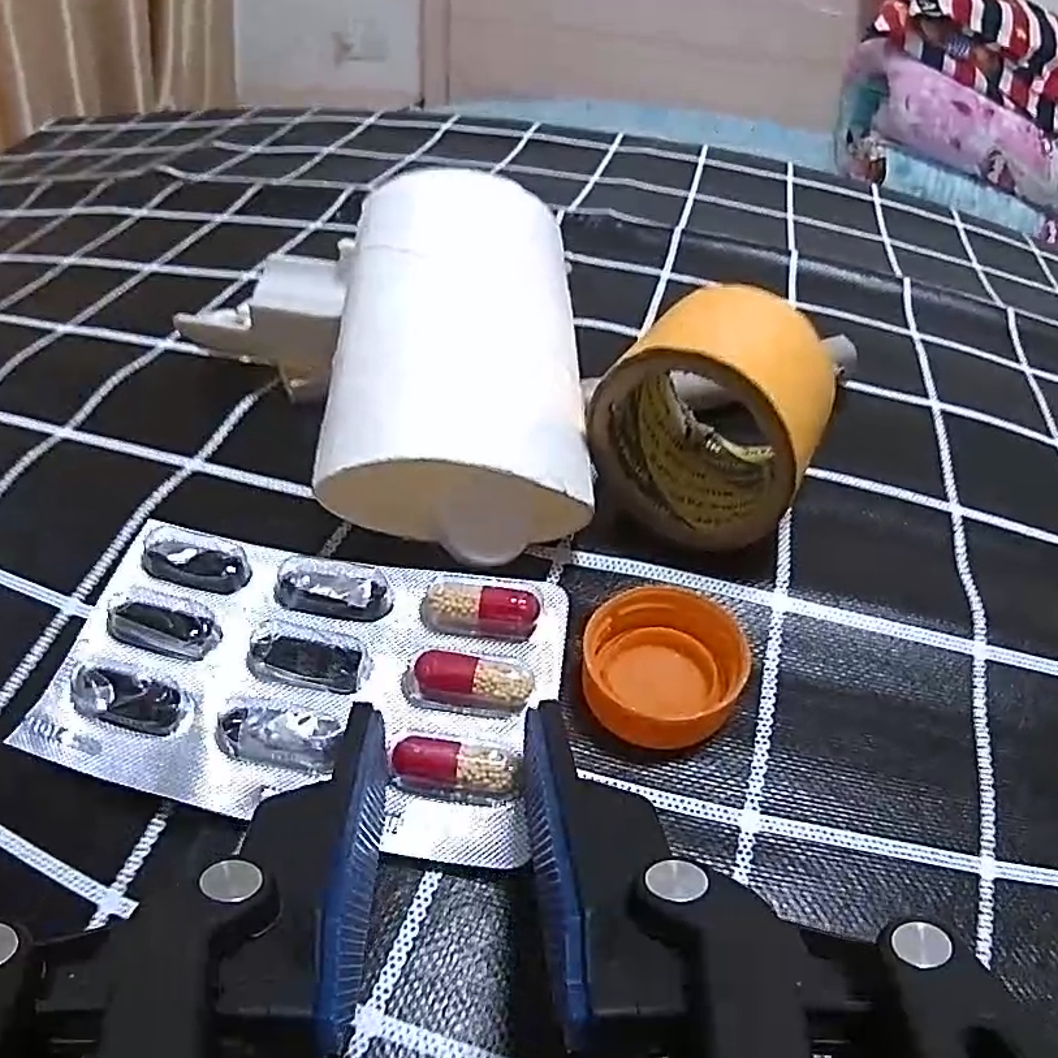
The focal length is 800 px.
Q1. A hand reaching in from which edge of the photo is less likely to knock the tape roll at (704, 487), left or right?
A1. Left

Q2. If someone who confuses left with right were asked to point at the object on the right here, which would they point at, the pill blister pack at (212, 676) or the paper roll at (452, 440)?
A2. The pill blister pack

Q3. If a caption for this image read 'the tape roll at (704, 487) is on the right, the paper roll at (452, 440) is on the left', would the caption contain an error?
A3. No

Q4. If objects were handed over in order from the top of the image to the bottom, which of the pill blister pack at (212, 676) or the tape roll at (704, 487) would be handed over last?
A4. The pill blister pack

